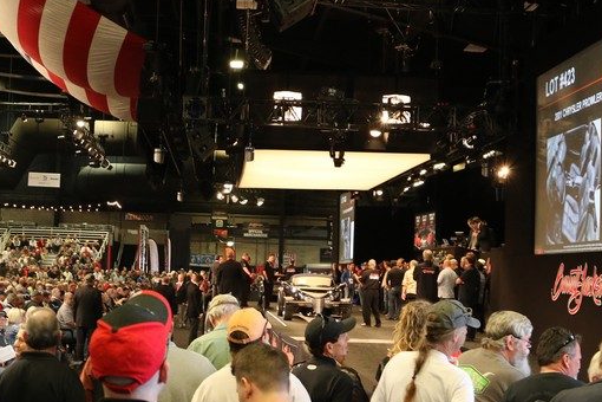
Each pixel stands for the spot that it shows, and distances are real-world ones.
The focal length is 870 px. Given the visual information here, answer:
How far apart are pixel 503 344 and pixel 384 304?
57.7 feet

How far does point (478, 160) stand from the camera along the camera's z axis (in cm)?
1861

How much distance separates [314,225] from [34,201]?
555 inches

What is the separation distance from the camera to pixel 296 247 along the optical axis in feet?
143

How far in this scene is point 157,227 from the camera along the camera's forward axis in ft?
128

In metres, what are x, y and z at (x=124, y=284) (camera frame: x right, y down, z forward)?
(-4.14, 1.96, 20.20)

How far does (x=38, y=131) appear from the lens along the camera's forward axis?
97.1 ft

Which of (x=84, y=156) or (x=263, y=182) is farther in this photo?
(x=84, y=156)

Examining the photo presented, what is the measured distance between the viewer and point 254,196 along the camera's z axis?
41294 mm

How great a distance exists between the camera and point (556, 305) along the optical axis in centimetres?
1200

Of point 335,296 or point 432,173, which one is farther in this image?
point 432,173

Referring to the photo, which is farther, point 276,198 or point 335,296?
point 276,198

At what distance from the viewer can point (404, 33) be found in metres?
16.6

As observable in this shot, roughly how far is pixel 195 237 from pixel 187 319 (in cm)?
2180

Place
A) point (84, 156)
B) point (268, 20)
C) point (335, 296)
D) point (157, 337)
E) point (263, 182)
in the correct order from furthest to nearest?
1. point (84, 156)
2. point (263, 182)
3. point (335, 296)
4. point (268, 20)
5. point (157, 337)

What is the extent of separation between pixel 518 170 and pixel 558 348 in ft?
33.6

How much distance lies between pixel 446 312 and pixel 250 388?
4.95 ft

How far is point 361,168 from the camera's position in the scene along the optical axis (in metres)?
20.7

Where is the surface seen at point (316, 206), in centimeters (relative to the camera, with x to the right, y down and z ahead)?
(77, 27, 4358)

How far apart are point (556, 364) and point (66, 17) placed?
930cm

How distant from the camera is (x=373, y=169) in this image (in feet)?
68.5

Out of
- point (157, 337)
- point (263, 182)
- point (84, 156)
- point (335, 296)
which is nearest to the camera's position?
point (157, 337)

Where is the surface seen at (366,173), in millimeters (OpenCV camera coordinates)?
(1588, -677, 21632)
